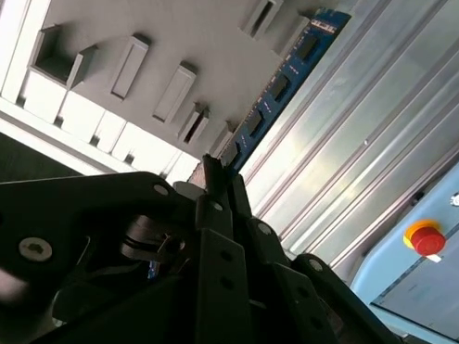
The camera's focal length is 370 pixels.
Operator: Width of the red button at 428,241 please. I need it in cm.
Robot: 2.8 centimeters
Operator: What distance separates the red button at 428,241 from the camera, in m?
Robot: 0.364 meters
